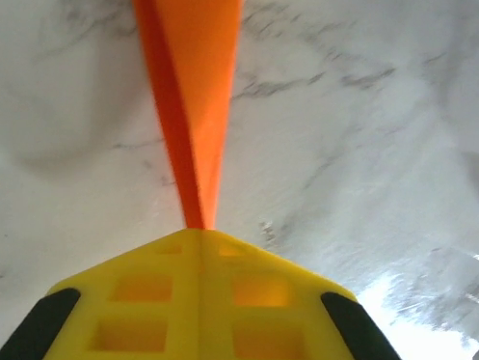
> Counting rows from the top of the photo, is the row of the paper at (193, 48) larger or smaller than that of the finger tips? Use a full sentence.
The row number is smaller for the paper at (193, 48).
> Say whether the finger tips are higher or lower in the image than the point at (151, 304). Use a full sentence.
The finger tips are higher in the image.
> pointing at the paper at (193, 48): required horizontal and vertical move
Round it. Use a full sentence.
The gripper is lined up with the paper at (193, 48) once it moves 0 cm to the left and 4 cm up.
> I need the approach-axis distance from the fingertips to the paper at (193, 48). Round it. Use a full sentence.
Along where the gripper points, the separation between its tips and the paper at (193, 48) is 3 cm.
